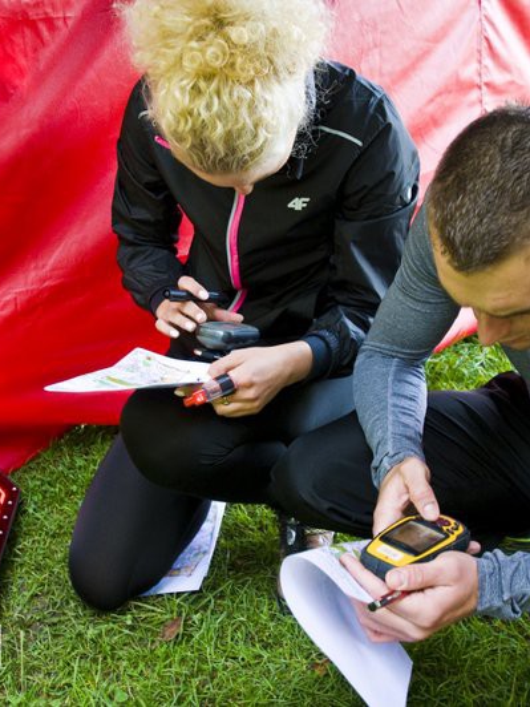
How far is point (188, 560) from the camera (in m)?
1.918
